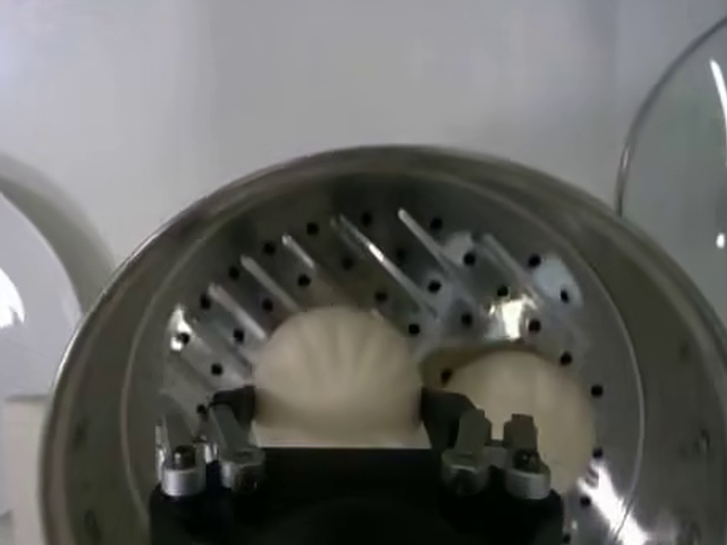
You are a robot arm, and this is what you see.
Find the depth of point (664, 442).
The depth is 268 millimeters.
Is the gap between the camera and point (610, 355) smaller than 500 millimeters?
yes
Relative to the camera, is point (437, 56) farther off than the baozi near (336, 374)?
yes
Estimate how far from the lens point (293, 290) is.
About 270 millimeters.
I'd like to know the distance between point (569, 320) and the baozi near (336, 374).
About 131 millimeters apart.
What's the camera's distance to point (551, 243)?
Looks like 272 millimeters.
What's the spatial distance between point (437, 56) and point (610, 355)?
That's roughly 246 millimeters.
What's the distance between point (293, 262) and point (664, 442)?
Around 204 millimeters, point to point.
